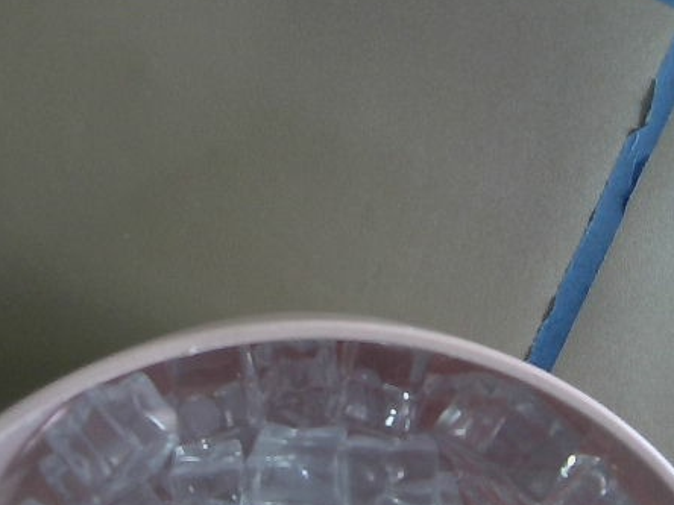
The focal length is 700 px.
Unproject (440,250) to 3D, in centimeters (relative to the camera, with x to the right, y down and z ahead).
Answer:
(3.5, -0.1, 23.5)

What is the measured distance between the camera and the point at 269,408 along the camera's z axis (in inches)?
7.28

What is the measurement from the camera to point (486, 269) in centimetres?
23.8

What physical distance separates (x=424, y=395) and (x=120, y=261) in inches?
4.24

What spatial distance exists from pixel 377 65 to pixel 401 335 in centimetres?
11.8

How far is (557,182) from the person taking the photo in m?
0.236

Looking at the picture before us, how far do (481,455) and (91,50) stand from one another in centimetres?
16.4

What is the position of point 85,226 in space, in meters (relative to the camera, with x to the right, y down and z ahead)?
(-0.081, -0.008, 0.223)

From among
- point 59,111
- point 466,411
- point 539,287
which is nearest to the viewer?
point 466,411

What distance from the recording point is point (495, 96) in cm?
22.9

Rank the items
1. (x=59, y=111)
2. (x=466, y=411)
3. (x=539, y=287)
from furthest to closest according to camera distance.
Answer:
1. (x=539, y=287)
2. (x=59, y=111)
3. (x=466, y=411)

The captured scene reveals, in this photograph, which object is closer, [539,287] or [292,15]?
[292,15]

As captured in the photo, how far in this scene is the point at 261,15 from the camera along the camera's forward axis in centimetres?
21.8

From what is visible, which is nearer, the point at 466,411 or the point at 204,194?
the point at 466,411

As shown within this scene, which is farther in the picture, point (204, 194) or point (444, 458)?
point (204, 194)

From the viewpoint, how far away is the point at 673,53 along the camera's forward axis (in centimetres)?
23.3

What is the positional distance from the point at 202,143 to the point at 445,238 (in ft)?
0.281

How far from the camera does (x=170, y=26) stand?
216 millimetres

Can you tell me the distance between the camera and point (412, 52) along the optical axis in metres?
0.224

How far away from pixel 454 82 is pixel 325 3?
1.91 inches

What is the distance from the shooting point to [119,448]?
17.7 cm

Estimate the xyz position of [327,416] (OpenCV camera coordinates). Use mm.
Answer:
(-3, 43, 184)

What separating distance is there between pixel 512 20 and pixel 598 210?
0.228ft
